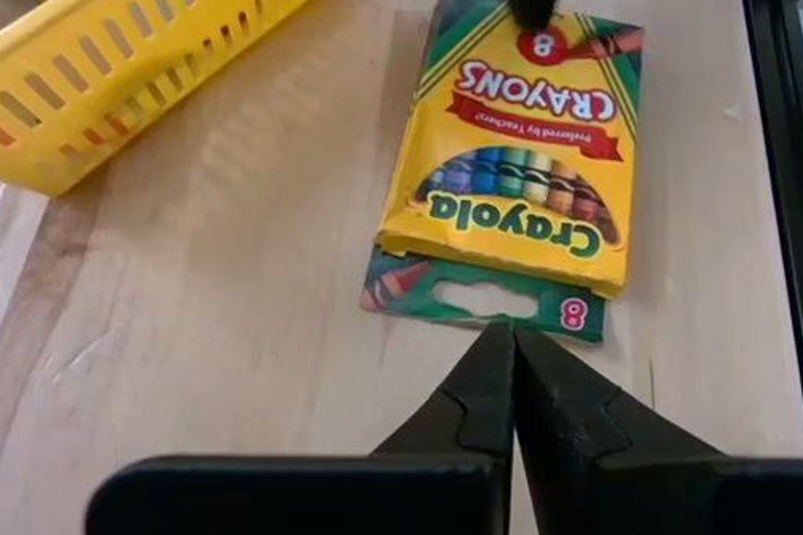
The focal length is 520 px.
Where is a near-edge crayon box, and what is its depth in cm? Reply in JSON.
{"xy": [510, 196], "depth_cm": 15.4}
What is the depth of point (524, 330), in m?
0.102
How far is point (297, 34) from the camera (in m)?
0.180
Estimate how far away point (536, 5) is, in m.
0.164
